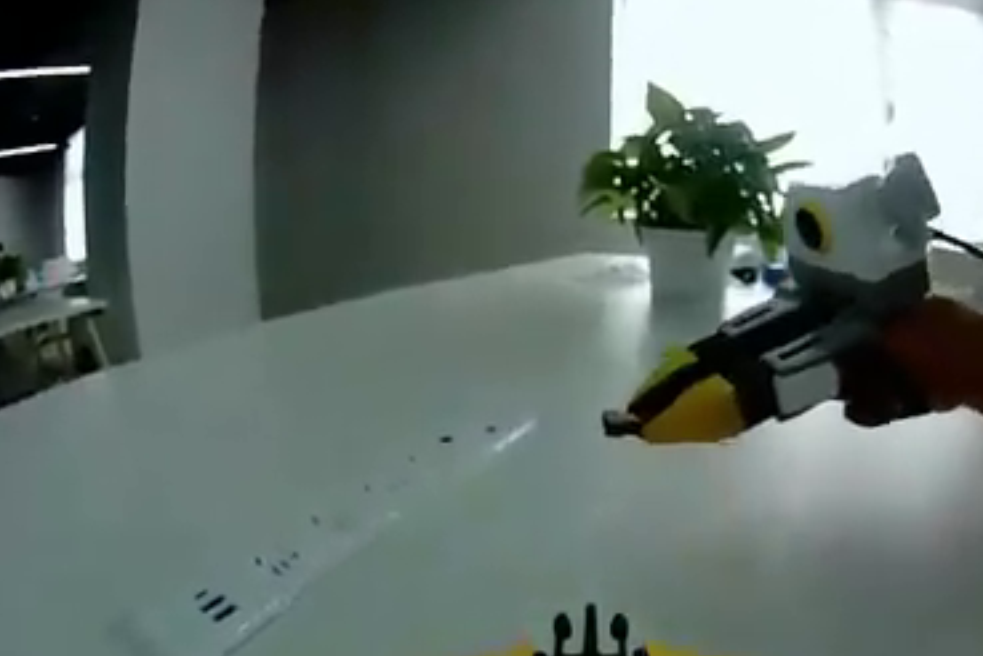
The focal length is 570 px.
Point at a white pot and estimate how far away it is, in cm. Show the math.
Location: (688, 276)
Opposite edges: (648, 263), (725, 269)
Size in the image = sqrt((725 - 648)**2 + (269 - 263)**2) = 77 px
Real size ~ 12.2 cm
Depth = focal length * real size / size in the image = 570 * 12.2 / 77 = 90.3 cm
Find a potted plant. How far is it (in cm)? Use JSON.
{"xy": [693, 182], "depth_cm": 77.7}
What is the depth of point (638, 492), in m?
0.312
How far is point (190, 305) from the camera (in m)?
1.888
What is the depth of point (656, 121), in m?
0.855
